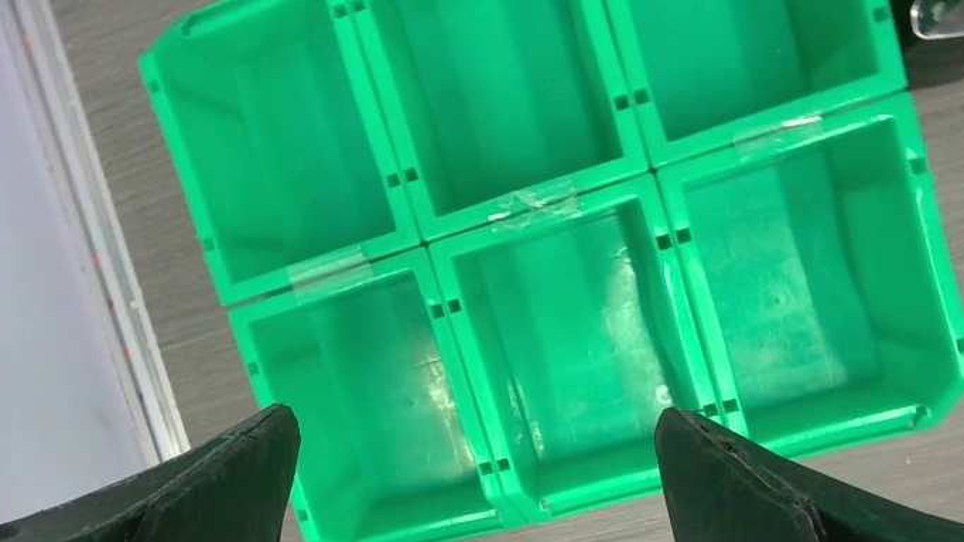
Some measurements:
the green bin tray @ (807,229)_width ... 11.7 cm
camera depth of the green bin tray @ (807,229) ... 36.4 cm
